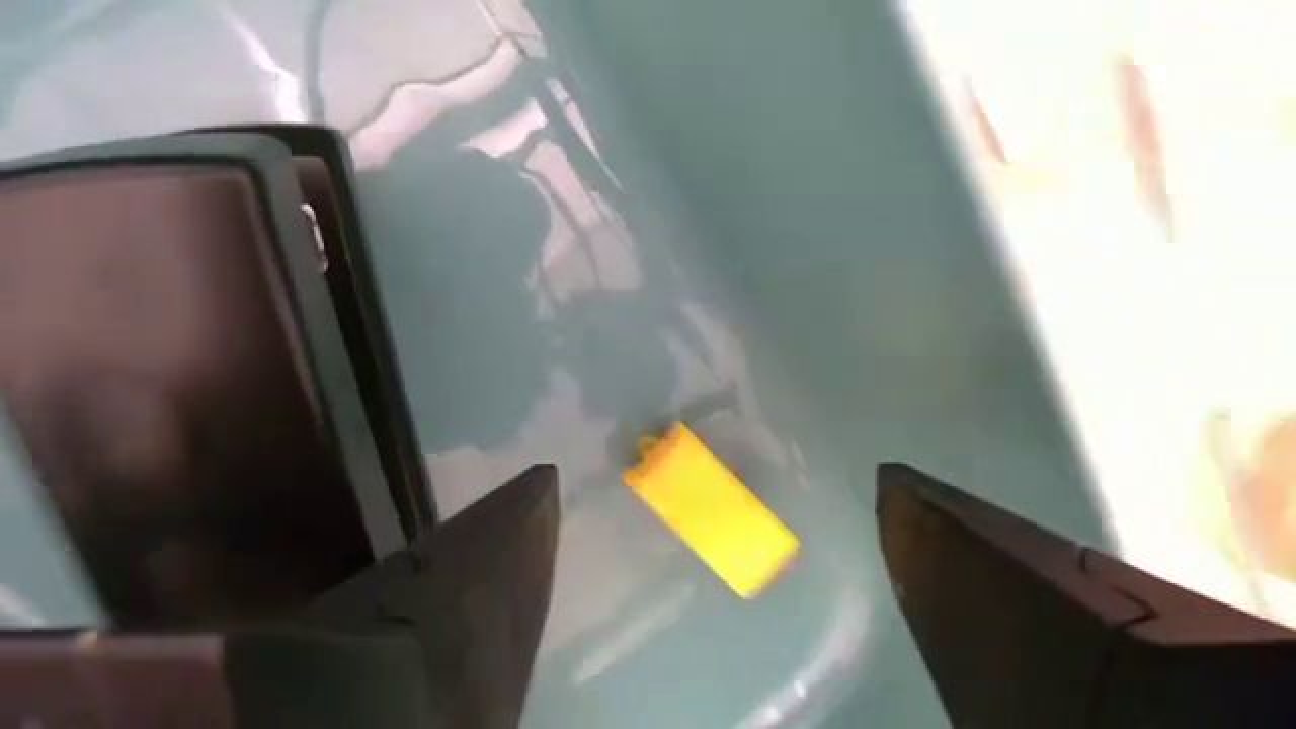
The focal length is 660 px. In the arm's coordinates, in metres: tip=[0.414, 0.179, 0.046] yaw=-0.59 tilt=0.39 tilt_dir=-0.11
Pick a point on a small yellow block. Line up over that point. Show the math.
Small yellow block: pixel (709, 505)
Where the gripper would land: (634, 426)
Offset right in the picture ≈ 0.014 m
Offset up in the picture ≈ -0.017 m
Picture right, in the arm's axes = (cos(yaw), sin(yaw)) = (cos(-0.59), sin(-0.59)) = (0.831, -0.556)
Picture up, in the arm's axes = (-sin(yaw), cos(yaw)) = (0.556, 0.831)
Move = offset right × picture right + offset up × picture up = 0.014 × (0.831, -0.556) + (-0.017) × (0.556, 0.831) = (0.002, -0.022) m
New position = tip + move = (0.414, 0.179) + (0.002, -0.022) = (0.416, 0.157) m
Length of the move = √(0.002² + (-0.022)²) = 0.022 m
Lined up to begin with (within 0.02 m)? 0.022 ≥ 0.02, so no
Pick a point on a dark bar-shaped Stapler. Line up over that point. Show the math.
Dark bar-shaped Stapler: pixel (183, 365)
Where the gripper would land: (634, 426)
Offset right in the picture ≈ -0.070 m
Offset up in the picture ≈ 0.027 m
Picture right, in the arm's axes = (cos(yaw), sin(yaw)) = (cos(-0.59), sin(-0.59)) = (0.831, -0.556)
Picture up, in the arm's axes = (-sin(yaw), cos(yaw)) = (0.556, 0.831)
Move = offset right × picture right + offset up × picture up = -0.070 × (0.831, -0.556) + 0.027 × (0.556, 0.831) = (-0.043, 0.061) m
New position = tip + move = (0.414, 0.179) + (-0.043, 0.061) = (0.371, 0.240) m
Length of the move = √((-0.043)² + 0.061²) = 0.075 m
Lined up to begin with (within 0.02 m)? 0.075 ≥ 0.02, so no
